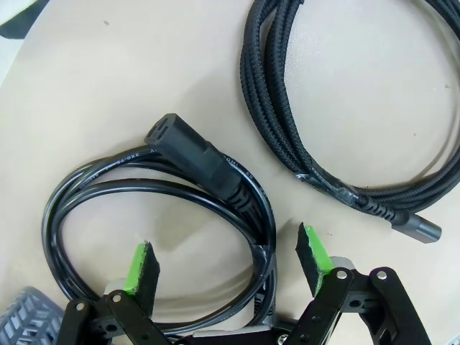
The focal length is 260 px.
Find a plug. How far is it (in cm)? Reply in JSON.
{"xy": [171, 136], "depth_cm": 9.9}
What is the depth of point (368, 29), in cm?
11.1
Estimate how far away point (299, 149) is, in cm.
12.2
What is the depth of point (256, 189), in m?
0.13
